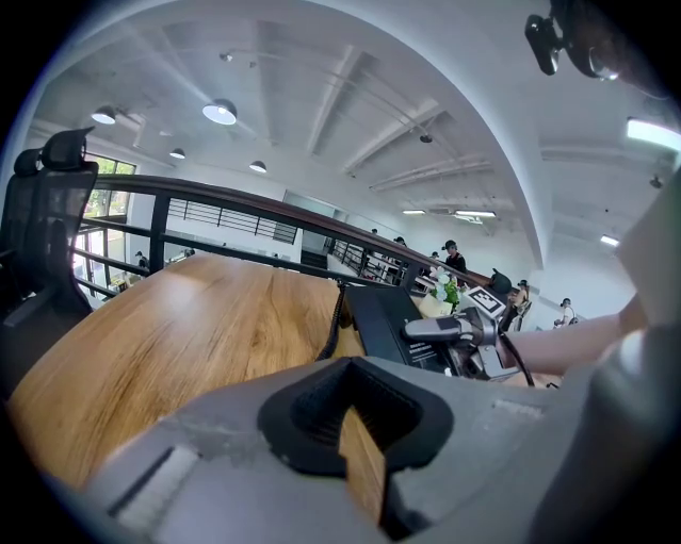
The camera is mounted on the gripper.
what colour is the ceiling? white
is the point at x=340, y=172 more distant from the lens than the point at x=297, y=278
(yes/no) Yes
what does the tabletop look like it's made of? wood
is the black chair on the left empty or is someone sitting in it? empty
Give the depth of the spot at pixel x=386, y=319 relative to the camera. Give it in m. Approximately 0.241 meters
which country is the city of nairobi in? kenya
